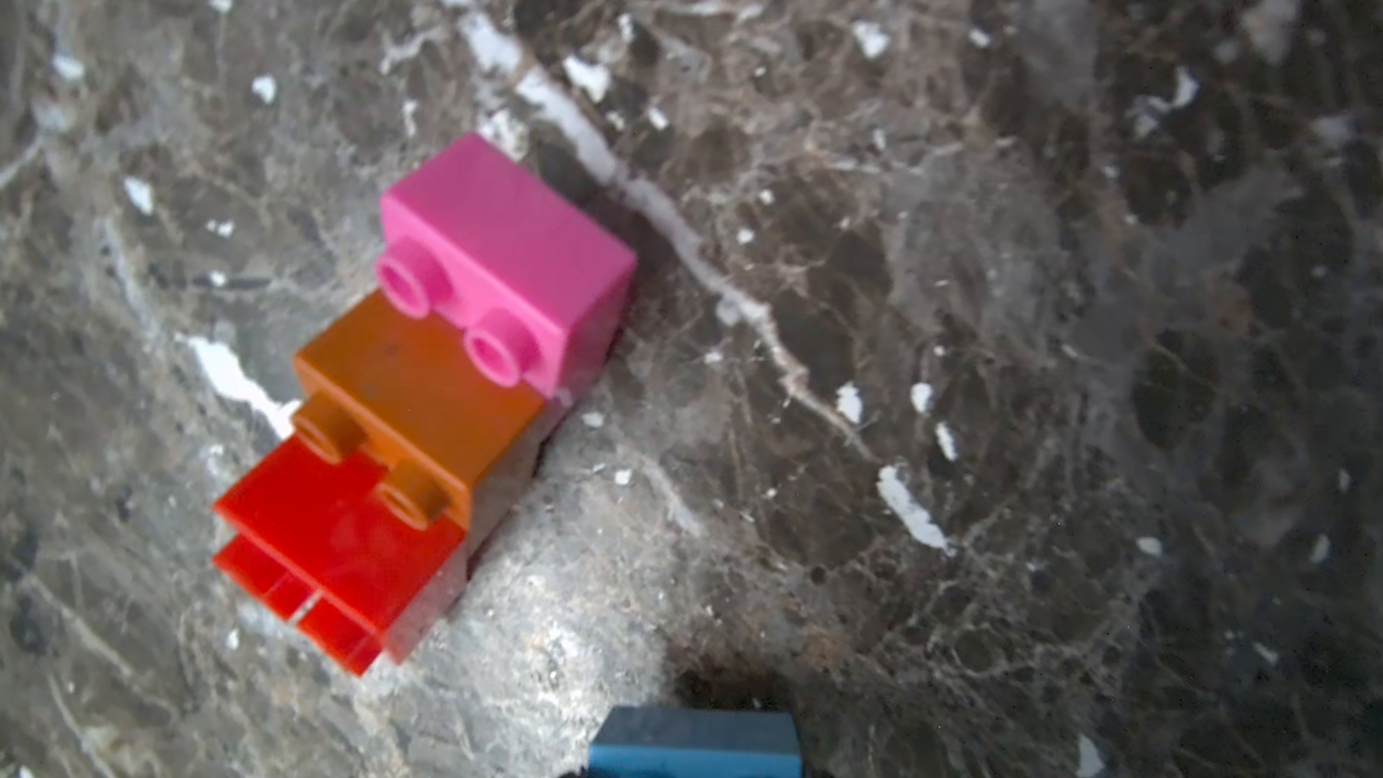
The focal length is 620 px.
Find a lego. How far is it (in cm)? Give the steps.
Pixel: (499, 260)
Edge pixels: (459, 327), (557, 196)
Size in pixels = sqrt((557 - 459)**2 + (327 - 196)**2) = 164 px
True size ~ 2.4 cm
Distance = focal length * true size / size in pixels = 620 * 2.4 / 164 = 9.1 cm
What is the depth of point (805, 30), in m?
0.111
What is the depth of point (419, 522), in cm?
9.1
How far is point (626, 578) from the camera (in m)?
0.126
